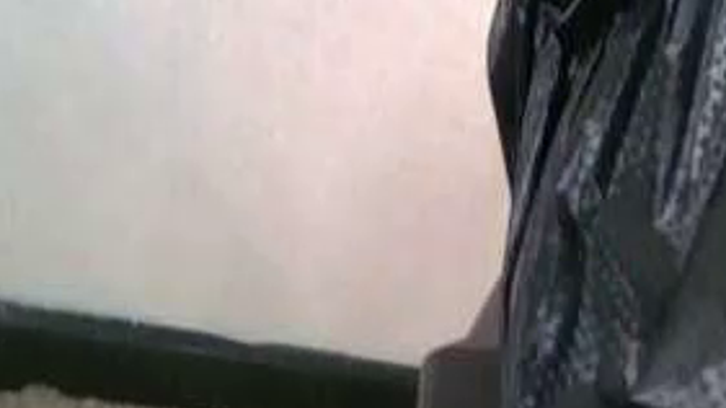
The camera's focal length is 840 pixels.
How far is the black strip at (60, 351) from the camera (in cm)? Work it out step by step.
Actual size ≈ 4.2 cm
Opposite edges: (55, 389), (67, 312)
Size in the image = √((67 − 55)² + (389 − 312)²) = 78 px
Depth = focal length × actual size ÷ size in the image = 840 × 4.2 ÷ 78 = 45.2 cm
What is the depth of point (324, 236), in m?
0.439
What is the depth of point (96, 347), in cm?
46.3
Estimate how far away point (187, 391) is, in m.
0.491
